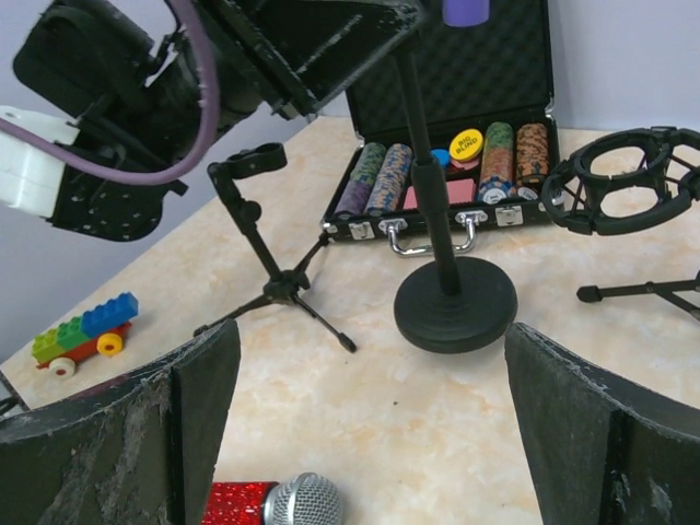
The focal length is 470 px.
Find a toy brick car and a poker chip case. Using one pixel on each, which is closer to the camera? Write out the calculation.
Toy brick car: pixel (89, 334), depth ~ 57.9 cm
Poker chip case: pixel (485, 62), depth ~ 66.3 cm
Depths: 57.9 < 66.3
Closer: toy brick car
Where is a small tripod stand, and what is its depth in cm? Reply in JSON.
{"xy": [249, 163], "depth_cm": 45.3}
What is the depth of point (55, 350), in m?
0.575
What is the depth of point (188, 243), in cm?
75.7
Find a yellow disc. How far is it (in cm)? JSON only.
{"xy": [466, 147], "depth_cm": 66.0}
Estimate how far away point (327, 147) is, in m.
0.871
